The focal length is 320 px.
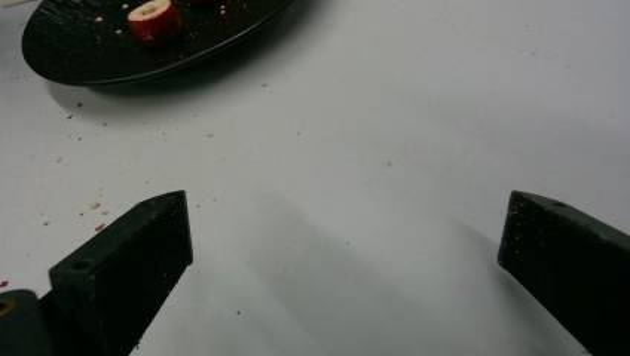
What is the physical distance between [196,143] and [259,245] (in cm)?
6.7

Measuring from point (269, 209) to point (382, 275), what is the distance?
0.163 feet

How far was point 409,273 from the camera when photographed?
0.105 metres

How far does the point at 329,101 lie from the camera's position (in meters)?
0.155

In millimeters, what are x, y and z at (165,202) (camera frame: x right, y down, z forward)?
(-36, 6, 79)

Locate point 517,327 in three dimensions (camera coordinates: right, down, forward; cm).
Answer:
(5.8, 4.2, 9.1)

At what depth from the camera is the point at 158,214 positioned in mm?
74

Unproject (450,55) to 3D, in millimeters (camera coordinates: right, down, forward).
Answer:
(66, -59, 156)

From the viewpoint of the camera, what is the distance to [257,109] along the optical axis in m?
0.162

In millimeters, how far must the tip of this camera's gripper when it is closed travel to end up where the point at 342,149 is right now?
32

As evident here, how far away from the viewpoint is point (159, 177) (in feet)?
0.490

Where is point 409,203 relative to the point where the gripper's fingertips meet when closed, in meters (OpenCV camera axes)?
(0.026, 0.003, 0.006)

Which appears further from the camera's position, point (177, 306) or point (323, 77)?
point (323, 77)

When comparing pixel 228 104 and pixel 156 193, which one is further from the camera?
pixel 228 104

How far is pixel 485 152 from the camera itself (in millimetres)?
124

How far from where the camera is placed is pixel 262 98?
0.544ft

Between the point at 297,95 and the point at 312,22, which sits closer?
the point at 297,95

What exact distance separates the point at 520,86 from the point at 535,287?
97 millimetres

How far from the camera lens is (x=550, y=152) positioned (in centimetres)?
11.8

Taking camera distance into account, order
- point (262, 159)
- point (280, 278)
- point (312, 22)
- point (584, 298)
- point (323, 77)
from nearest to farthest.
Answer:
point (584, 298), point (280, 278), point (262, 159), point (323, 77), point (312, 22)

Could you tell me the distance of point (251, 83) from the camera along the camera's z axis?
17.4cm

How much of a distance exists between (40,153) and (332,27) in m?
0.177

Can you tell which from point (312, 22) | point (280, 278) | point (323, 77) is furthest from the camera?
point (312, 22)

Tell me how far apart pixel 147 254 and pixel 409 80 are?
0.432 ft

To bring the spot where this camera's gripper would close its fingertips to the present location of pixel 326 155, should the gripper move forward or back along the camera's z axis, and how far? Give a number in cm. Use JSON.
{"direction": "forward", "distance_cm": 2.6}

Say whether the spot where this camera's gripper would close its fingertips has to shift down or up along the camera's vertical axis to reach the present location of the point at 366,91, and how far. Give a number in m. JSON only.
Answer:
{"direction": "up", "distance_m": 0.048}

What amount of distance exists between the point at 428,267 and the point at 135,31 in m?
0.195
